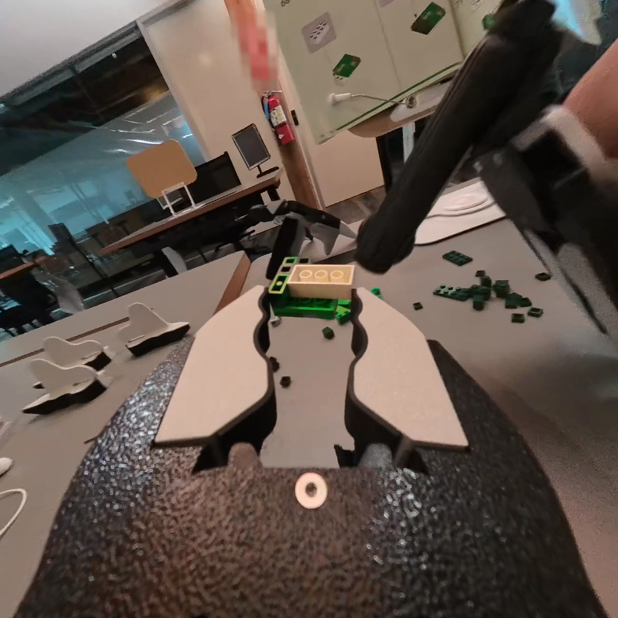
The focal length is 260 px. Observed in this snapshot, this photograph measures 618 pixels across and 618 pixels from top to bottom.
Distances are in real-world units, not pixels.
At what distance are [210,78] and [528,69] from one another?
3959 mm

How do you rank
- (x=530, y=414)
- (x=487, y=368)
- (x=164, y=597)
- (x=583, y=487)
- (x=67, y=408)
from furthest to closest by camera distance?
(x=67, y=408), (x=487, y=368), (x=530, y=414), (x=583, y=487), (x=164, y=597)

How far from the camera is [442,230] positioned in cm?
37.6

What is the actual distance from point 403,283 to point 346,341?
0.356ft

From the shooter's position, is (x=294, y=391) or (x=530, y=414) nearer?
(x=530, y=414)

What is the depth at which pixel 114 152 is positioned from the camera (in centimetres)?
337.3

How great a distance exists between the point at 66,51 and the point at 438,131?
15.002 ft

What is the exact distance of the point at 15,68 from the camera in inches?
110.77

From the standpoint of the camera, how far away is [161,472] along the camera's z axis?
55mm

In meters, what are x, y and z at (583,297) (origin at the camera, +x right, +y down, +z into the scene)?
(0.149, -0.006, 0.142)

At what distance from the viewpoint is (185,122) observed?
10.592 feet

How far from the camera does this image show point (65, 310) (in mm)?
2594

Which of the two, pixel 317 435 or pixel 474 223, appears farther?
pixel 474 223

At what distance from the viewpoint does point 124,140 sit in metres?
3.31

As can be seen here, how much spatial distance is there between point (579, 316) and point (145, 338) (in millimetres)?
424

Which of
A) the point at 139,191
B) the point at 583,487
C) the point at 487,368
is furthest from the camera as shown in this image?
the point at 139,191

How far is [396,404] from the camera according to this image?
7.0 cm

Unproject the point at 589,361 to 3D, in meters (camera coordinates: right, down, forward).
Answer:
(0.178, 0.033, 0.167)

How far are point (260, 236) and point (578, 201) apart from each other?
12.542 feet

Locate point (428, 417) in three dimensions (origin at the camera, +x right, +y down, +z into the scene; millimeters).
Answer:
(31, 28, 67)

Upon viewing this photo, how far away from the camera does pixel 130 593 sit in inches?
1.51

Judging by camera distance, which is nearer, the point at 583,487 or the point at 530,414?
the point at 583,487

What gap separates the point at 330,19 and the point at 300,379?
385 mm
